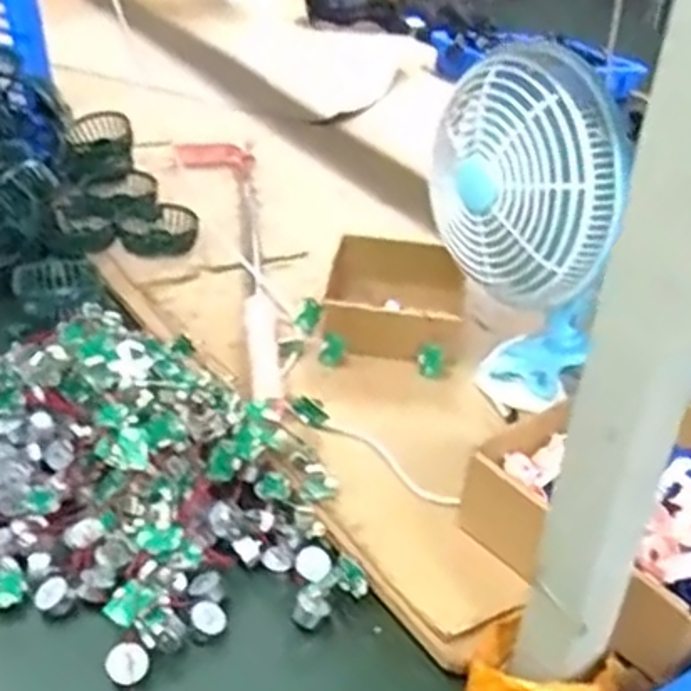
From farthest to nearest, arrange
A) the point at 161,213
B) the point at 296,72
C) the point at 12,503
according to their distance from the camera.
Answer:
the point at 296,72, the point at 161,213, the point at 12,503

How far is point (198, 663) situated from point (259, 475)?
16.4cm

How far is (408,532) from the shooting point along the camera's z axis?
74.5 centimetres

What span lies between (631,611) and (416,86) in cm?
112.8

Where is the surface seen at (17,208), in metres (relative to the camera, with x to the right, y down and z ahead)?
(-0.341, -0.142, 0.998)

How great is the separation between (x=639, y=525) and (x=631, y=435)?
64 mm

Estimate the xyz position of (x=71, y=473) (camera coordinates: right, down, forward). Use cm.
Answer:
(-20.5, 9.6, 70.9)

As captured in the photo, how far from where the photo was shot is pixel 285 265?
3.406 feet

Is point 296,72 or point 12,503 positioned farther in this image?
point 296,72

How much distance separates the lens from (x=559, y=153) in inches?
27.39

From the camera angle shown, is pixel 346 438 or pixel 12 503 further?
pixel 346 438

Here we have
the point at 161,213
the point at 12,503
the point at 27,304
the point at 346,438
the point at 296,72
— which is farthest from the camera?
the point at 296,72

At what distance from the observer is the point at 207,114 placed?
4.555 ft

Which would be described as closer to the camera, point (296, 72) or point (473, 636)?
point (473, 636)

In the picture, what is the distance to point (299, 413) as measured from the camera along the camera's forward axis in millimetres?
786

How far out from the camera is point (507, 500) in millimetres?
672

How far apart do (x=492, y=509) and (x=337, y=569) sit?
12.0 cm

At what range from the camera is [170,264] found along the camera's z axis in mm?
1022

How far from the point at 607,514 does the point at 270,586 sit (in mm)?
279

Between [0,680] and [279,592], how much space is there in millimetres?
194

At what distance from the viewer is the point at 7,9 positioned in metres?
1.147

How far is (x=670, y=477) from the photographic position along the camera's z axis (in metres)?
0.680

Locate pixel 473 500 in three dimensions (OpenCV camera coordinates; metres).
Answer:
(0.094, 0.114, 0.679)
